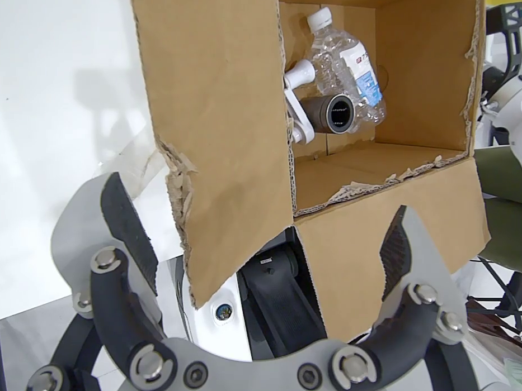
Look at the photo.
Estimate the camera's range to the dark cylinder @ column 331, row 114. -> It's about 34.5cm away.
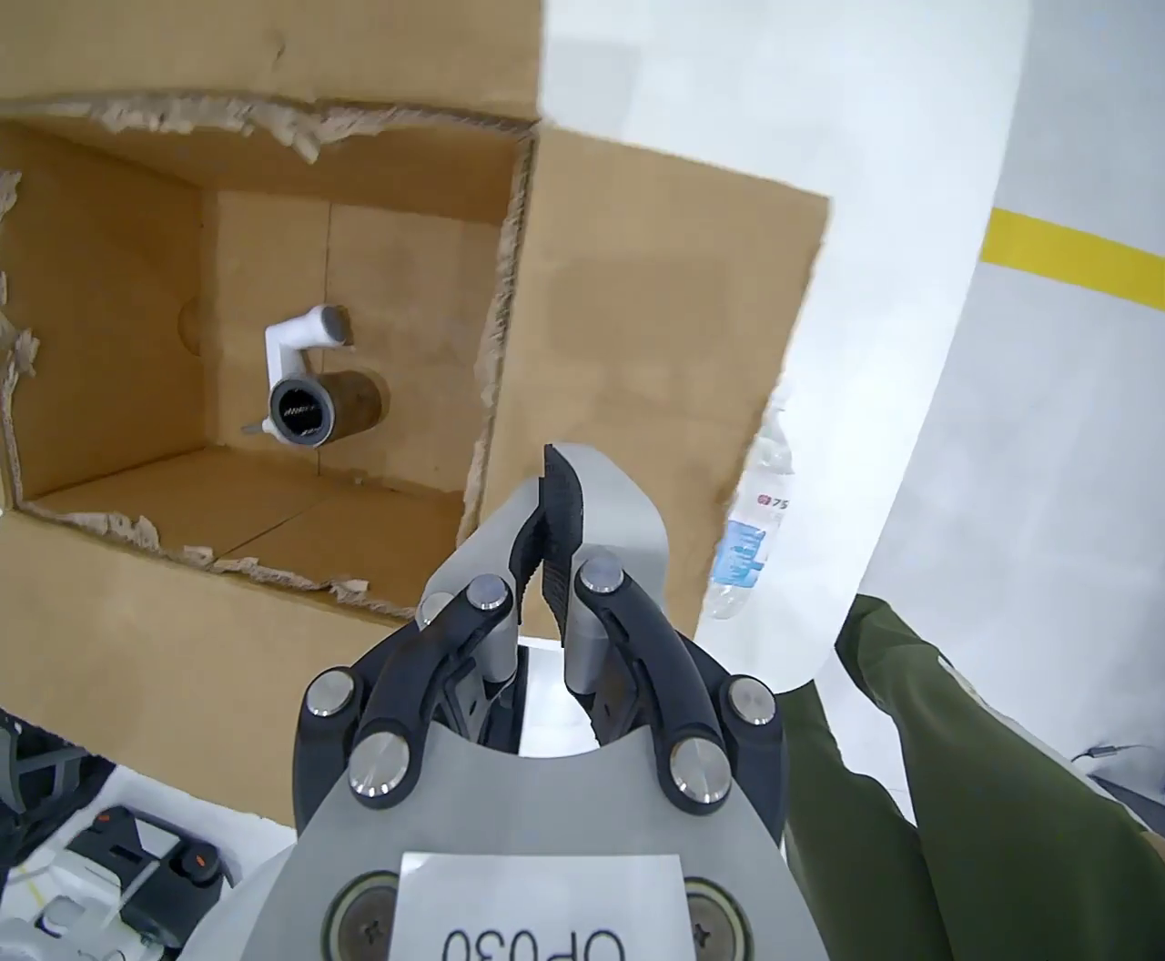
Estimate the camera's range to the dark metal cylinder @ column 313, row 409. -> It's about 31.9cm away.
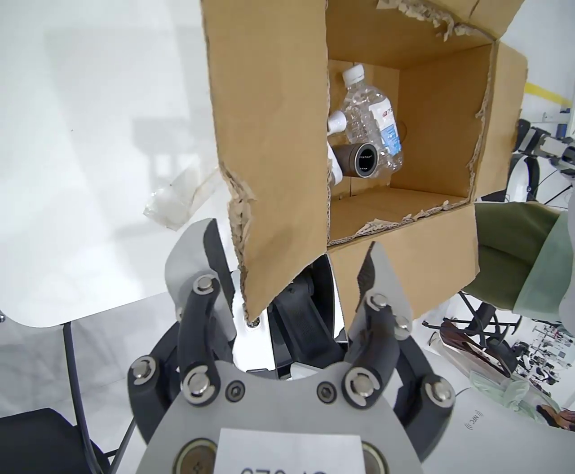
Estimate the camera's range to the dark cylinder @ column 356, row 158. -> It's about 29.8cm away.
